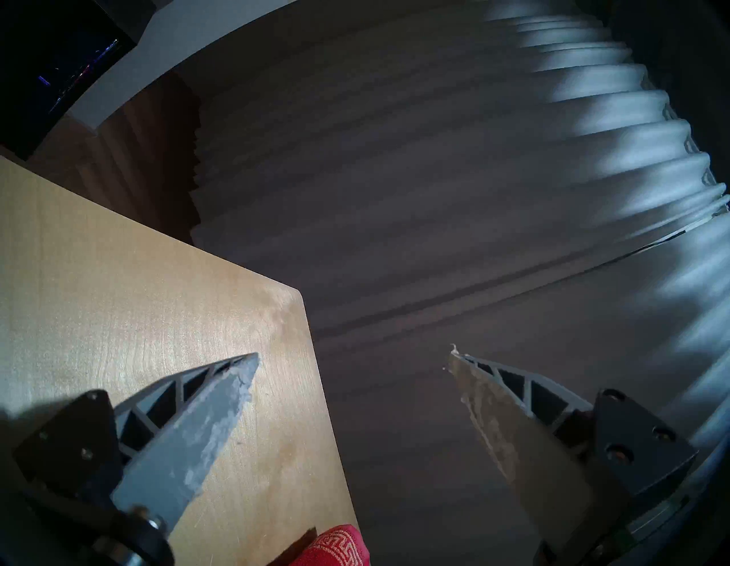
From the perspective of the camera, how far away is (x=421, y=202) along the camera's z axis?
1.123 meters

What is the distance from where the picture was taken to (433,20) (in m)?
1.373

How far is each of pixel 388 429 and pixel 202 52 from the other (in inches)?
84.93

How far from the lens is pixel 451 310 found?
39.54 inches

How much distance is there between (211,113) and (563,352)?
219.1 centimetres

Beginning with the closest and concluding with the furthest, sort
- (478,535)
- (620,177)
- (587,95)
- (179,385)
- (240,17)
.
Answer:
(179,385), (240,17), (478,535), (620,177), (587,95)

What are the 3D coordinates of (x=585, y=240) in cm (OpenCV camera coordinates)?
(86.4, -15.6, 95.8)

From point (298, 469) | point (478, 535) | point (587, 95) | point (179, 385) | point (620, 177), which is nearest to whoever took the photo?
point (179, 385)

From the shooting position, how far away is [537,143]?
108.1 centimetres

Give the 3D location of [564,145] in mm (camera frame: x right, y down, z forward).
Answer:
(885, -586, 1055)

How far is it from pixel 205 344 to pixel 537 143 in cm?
139.4

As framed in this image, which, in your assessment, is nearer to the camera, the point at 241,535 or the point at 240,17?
the point at 241,535

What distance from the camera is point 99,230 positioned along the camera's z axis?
18.4 centimetres

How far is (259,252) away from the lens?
1.233 meters

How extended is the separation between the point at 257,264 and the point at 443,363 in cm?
88.1

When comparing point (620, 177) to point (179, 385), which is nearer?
point (179, 385)

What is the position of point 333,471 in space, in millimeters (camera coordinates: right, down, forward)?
(-45, 320, 436)

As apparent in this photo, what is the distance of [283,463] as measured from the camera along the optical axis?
322mm

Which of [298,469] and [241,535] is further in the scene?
[298,469]

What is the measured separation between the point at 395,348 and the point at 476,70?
1.389 m

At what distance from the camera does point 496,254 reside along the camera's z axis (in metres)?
1.016

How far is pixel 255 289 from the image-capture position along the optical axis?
1.297 feet

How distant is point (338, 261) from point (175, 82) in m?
1.577
